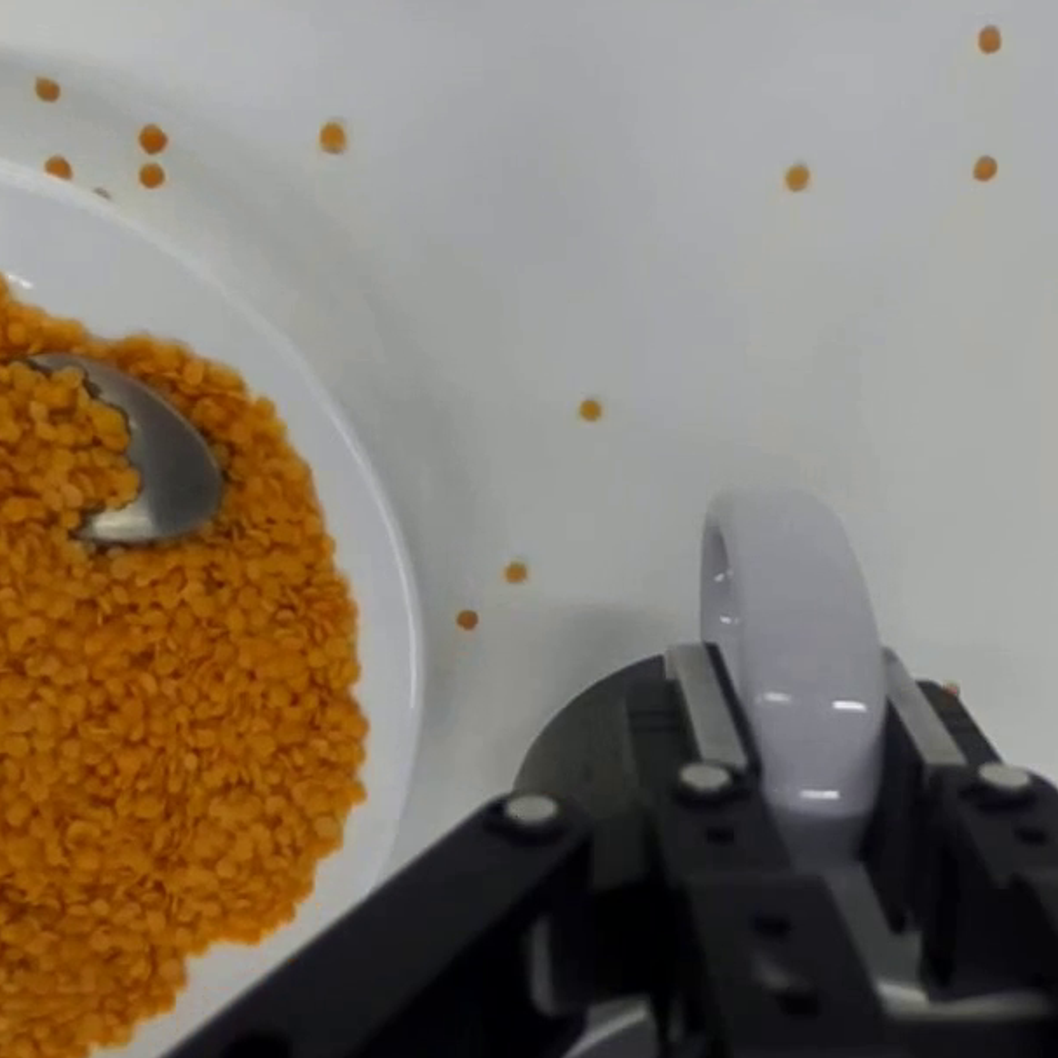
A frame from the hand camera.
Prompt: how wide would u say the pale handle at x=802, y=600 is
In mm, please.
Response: 20 millimetres.

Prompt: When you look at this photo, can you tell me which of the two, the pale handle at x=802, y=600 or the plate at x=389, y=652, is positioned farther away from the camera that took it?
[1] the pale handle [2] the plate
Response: 2

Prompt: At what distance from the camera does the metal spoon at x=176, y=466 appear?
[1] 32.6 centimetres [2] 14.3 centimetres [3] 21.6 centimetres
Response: 3

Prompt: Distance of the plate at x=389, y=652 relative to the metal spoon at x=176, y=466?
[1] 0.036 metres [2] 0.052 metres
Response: 2

